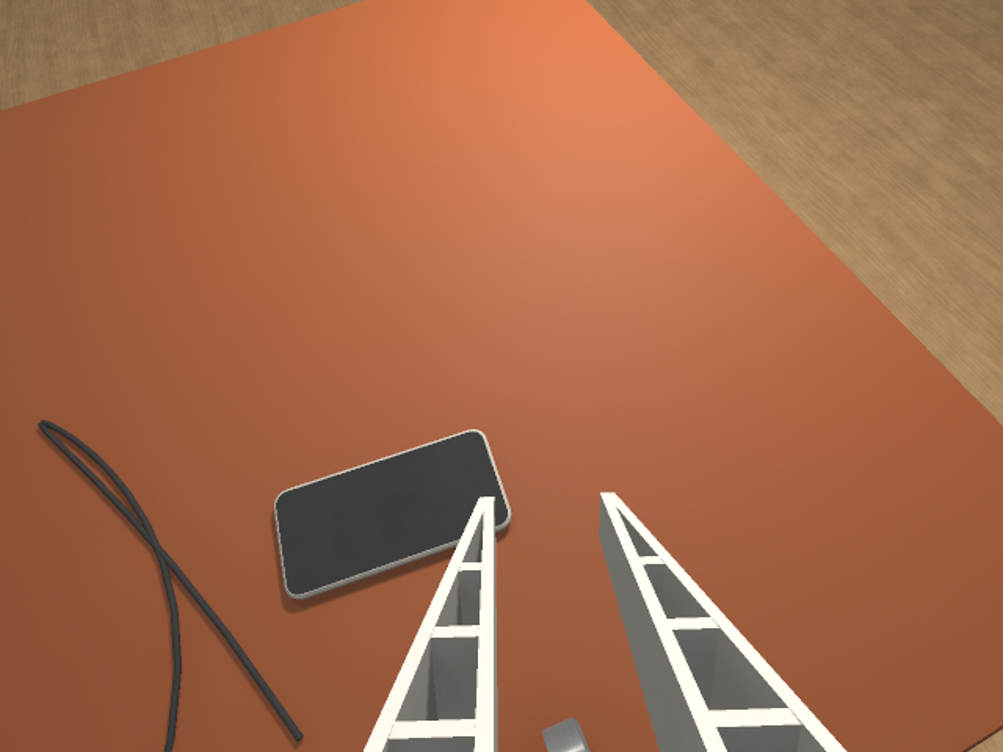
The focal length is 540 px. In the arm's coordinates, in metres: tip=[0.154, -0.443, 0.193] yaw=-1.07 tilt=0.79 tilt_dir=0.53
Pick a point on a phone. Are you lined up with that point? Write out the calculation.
Phone: pixel (384, 513)
Going straight down, the gripper lands at: (536, 601)
Offset right in the image: about -0.094 m
Offset up in the image: about 0.056 m
Image right, in the arm's axes = (cos(yaw), sin(yaw)) = (cos(-1.07), sin(-1.07)) = (0.480, -0.877)
Image up, in the arm's axes = (-sin(yaw), cos(yaw)) = (0.877, 0.480)
Move = offset right * image right + offset up * image up = -0.094 * (0.480, -0.877) + 0.056 * (0.877, 0.480) = (0.004, 0.109) m
Target = tip + move = (0.154, -0.443) + (0.004, 0.109) = (0.158, -0.334) m
Distance to move = sqrt(0.004^2 + 0.109^2) = 0.109 m
Lined up (within 0.02 m)? 0.109 >= 0.02, so no
